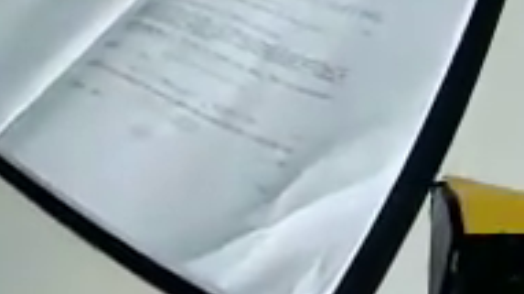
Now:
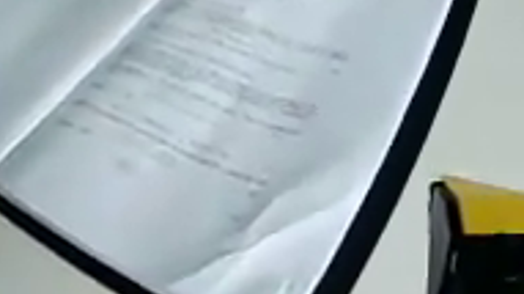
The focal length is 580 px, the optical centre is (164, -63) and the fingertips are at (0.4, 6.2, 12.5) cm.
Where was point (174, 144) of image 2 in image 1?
[195, 107]
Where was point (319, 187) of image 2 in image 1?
[351, 157]
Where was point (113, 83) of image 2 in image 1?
[130, 42]
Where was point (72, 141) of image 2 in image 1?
[85, 103]
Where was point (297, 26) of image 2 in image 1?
out of view
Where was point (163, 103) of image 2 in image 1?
[183, 63]
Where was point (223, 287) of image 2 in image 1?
[247, 266]
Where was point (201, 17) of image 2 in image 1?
out of view
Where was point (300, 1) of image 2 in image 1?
out of view
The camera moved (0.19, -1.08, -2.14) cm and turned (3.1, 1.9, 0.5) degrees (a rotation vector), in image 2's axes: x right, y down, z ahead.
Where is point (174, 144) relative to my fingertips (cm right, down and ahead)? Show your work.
Same point in image 1: (195, 107)
Lens distortion: small
Without the rotation = (195, 107) rotated by (-3.1, -1.9, -0.5) degrees = (178, 141)
Shift in x = 178 − 174 = 4 px, too small to triangulate
Depth ≈ 28.9 cm
Right of the camera ≈ 0.5 cm
Down from the camera ≈ 10.8 cm
From the fingertips = (right, down, depth) − fingertips = (0.5, 10.8, 28.9) − (0.4, 6.2, 12.5) = (0.1, 4.6, 16.4) cm
Between the fingers? no
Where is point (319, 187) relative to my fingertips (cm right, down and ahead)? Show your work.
Same point in image 1: (351, 157)
Lens distortion: too large to triangulate
Depth ≈ 24.2 cm
Right of the camera ≈ 7.1 cm
Down from the camera ≈ 11.4 cm
From the fingertips = (right, down, depth) − fingertips = (7.1, 11.4, 24.2) − (0.4, 6.2, 12.5) = (6.7, 5.2, 11.7) cm
Between the fingers? no
